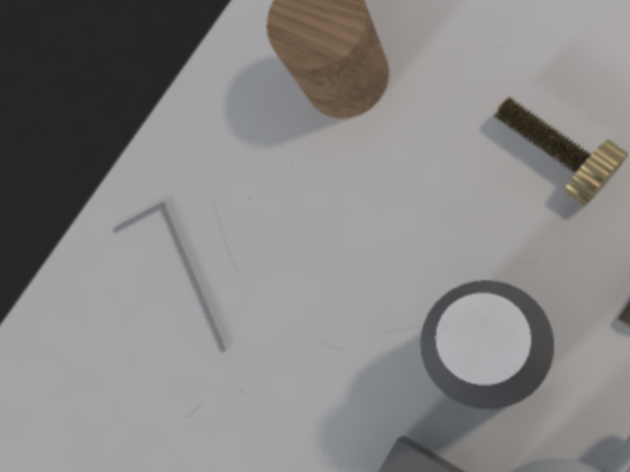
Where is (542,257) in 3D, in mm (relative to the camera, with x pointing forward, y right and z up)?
(407, 104, -10)

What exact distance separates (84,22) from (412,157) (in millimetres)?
1253

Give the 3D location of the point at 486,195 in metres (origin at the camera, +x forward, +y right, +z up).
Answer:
(0.417, 0.081, 0.019)

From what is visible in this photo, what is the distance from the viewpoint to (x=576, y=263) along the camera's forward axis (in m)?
0.403

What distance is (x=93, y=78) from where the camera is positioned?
151.8 centimetres

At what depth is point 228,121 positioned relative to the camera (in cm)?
45.3

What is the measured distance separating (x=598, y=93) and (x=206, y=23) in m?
1.157

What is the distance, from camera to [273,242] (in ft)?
1.431

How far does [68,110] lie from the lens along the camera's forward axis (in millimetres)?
1519

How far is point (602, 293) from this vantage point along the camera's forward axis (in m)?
0.399

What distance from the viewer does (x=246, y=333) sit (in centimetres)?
43.1

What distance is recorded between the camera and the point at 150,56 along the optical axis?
1500mm

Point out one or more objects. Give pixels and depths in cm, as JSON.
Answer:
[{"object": "cylinder", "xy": [328, 44], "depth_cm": 37.1}, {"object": "hex key", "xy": [184, 260], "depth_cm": 44.2}, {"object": "bolt", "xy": [565, 150], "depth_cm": 39.5}, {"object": "bottle", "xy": [486, 344], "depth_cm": 28.6}]
